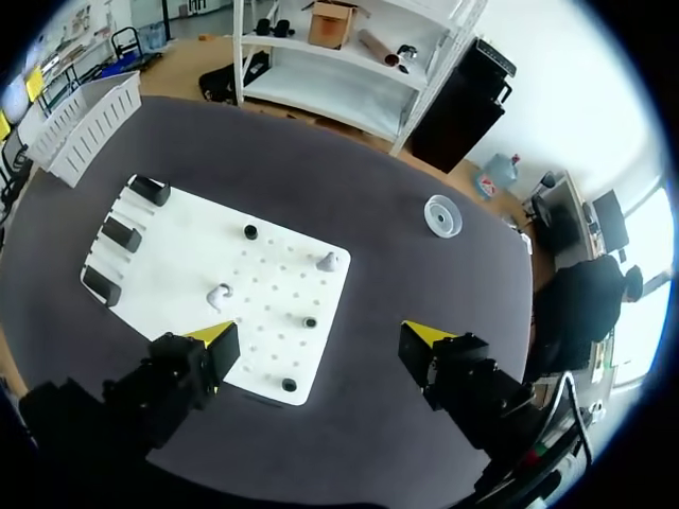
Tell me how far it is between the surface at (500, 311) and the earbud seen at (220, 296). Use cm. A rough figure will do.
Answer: 36 centimetres
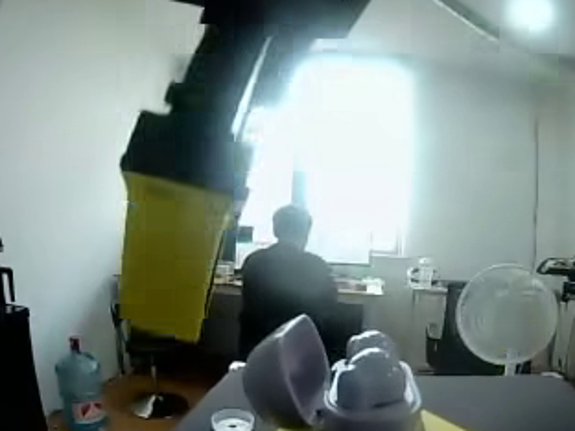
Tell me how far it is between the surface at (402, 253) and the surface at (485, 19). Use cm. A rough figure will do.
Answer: 180 centimetres
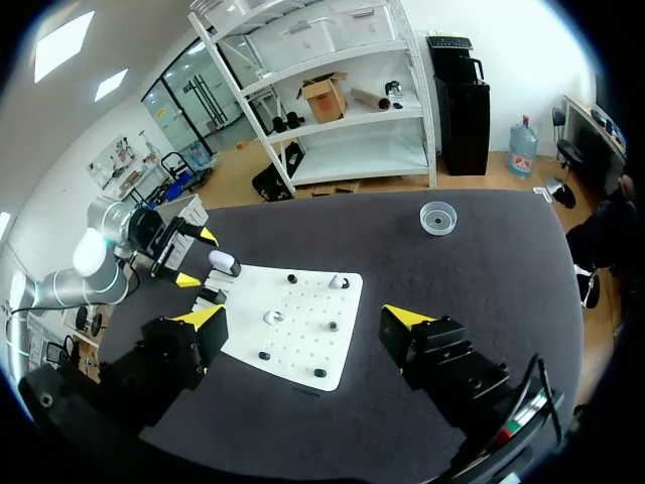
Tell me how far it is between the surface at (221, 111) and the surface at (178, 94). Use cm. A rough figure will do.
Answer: 108 centimetres
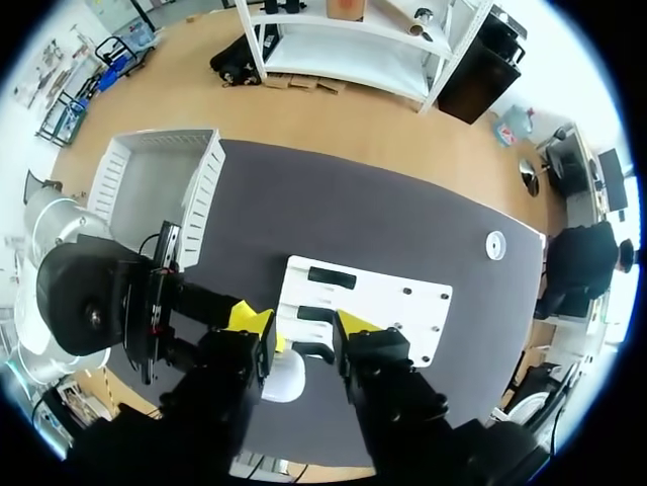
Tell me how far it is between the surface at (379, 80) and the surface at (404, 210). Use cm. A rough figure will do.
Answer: 120 centimetres
